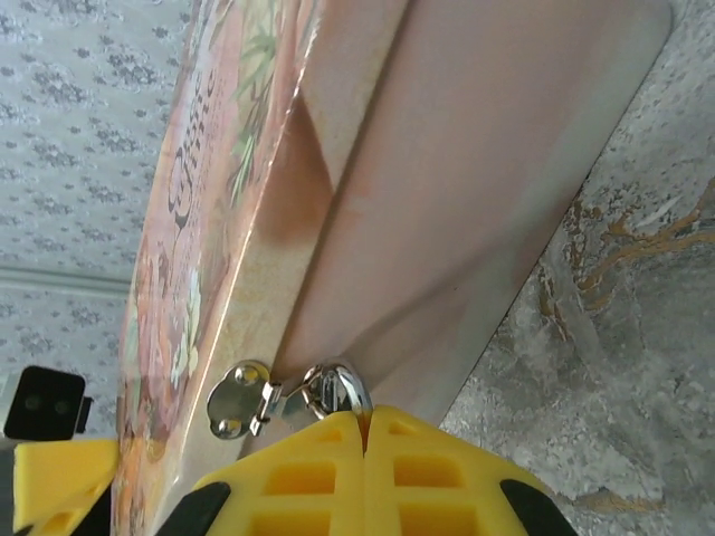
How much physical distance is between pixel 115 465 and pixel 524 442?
6.79 inches

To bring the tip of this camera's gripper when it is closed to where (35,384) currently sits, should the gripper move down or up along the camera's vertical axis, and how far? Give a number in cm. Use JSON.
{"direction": "down", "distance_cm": 3.4}

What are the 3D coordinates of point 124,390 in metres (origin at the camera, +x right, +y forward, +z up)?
(-0.112, 0.206, -0.058)

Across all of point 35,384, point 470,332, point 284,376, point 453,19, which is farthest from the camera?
point 35,384

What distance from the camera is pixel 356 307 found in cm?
10.5

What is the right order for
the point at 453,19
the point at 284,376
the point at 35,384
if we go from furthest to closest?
the point at 35,384
the point at 284,376
the point at 453,19

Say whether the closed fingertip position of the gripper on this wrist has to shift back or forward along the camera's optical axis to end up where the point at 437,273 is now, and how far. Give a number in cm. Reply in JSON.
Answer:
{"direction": "forward", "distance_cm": 1.8}

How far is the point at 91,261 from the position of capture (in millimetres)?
792

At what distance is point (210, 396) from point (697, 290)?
110 millimetres

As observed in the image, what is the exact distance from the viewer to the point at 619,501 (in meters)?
0.100

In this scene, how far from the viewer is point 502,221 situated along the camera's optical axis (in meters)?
0.113

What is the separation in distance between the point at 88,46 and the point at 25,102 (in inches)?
4.70

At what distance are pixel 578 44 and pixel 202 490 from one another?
0.114 metres

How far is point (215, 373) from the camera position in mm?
98

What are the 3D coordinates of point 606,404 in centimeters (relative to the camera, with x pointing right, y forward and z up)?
(6.0, 10.5, -3.3)

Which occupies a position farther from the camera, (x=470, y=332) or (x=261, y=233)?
(x=470, y=332)

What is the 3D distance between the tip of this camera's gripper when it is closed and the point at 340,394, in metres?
0.010

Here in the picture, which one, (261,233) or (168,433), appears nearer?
(261,233)

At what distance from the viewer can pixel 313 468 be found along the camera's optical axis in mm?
71

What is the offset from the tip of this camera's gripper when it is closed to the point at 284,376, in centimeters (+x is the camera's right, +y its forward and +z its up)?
(-1.9, 1.1, 0.9)

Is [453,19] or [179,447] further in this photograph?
[179,447]

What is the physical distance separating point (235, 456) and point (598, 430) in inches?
3.56

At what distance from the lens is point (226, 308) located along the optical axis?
0.093 m

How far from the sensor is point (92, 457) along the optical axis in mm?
188

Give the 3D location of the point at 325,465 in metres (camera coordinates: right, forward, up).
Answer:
(-0.005, 0.070, -0.032)

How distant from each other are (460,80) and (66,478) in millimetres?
211

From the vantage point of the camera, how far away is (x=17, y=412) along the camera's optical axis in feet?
0.803
